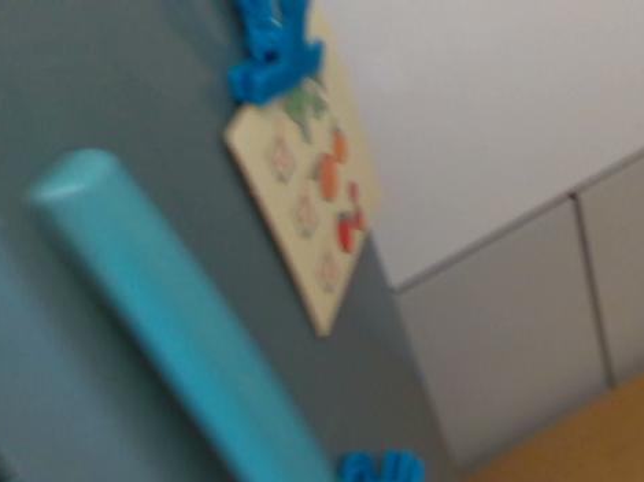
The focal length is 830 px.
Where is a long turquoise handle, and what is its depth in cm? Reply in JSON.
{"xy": [197, 370], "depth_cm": 17.4}
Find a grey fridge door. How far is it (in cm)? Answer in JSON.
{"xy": [143, 123], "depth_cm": 19.5}
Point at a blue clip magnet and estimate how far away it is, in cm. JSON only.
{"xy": [273, 55], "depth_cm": 24.0}
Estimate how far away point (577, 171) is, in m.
0.547
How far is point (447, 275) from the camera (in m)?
0.553
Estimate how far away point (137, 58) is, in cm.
19.8
